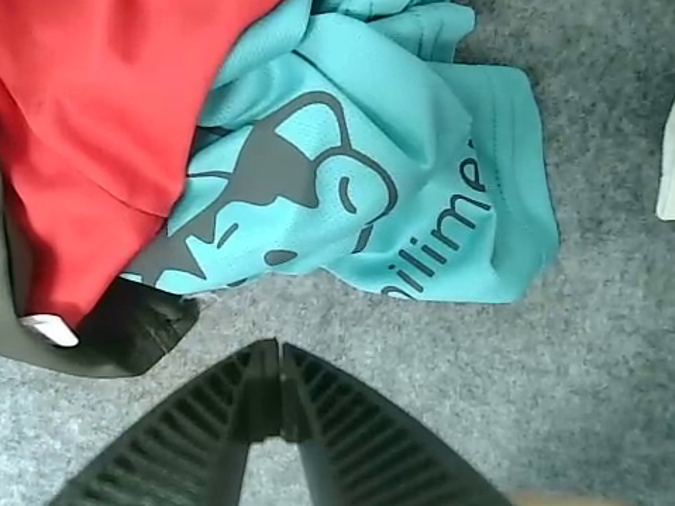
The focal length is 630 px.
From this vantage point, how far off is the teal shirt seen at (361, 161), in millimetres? about 179 millimetres
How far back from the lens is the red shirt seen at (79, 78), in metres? about 0.176 metres
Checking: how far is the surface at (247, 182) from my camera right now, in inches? about 7.4 inches
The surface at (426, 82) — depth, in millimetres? about 177 millimetres
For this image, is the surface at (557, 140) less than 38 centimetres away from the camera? yes
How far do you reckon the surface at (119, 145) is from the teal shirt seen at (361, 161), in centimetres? about 7.0 centimetres
